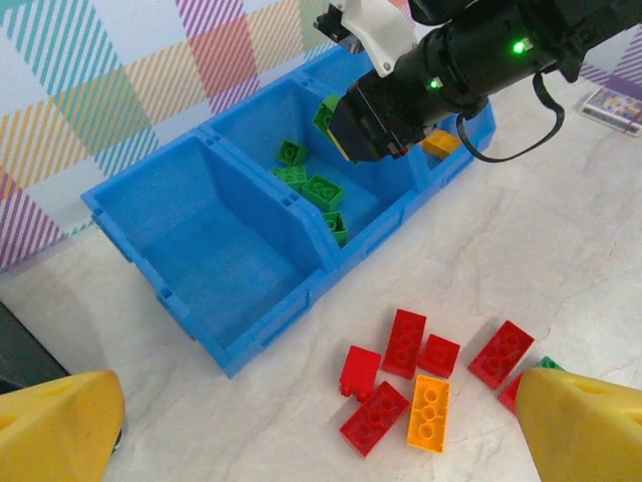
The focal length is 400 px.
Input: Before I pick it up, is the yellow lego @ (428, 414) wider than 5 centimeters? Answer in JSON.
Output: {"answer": false}
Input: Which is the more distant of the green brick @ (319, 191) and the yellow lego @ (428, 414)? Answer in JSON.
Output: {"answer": "green brick"}
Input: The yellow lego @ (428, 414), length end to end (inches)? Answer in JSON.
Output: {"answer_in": 2.4}
